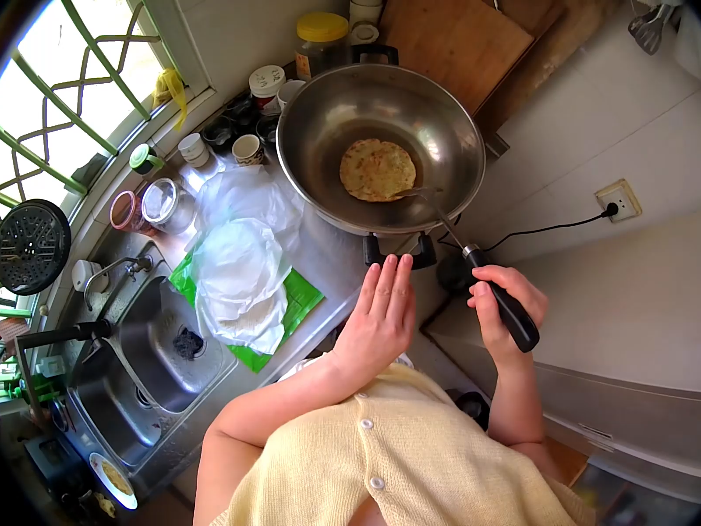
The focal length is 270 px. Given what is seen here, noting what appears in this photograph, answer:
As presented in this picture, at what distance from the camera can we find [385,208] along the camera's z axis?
50.6 centimetres

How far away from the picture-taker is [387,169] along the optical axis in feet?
1.690

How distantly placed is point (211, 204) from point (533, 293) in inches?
24.25

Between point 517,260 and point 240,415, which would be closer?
point 240,415

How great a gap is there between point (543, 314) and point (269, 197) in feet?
1.806

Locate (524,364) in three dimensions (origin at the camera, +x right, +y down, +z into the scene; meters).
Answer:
(0.190, 0.112, 0.237)

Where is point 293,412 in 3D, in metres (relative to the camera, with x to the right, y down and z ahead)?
(-0.069, 0.173, 0.277)

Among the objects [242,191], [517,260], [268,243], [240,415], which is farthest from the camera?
[517,260]

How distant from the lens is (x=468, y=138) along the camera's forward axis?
1.323 feet

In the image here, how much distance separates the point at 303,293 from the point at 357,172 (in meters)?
0.268

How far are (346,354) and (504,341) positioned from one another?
0.565 feet

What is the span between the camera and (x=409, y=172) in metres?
0.511

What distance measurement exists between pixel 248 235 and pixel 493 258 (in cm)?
100.0

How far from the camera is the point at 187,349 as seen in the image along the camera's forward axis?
2.196ft

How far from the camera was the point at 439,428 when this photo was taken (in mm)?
218

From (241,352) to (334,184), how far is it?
0.394m

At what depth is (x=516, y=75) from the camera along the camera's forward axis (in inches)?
14.45

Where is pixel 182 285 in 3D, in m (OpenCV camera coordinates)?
(-0.374, 0.047, 0.515)

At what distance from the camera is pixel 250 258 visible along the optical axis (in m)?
0.515

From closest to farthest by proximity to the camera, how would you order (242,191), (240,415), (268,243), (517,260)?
1. (240,415)
2. (268,243)
3. (242,191)
4. (517,260)

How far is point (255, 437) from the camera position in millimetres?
262

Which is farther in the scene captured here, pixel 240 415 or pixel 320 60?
pixel 320 60
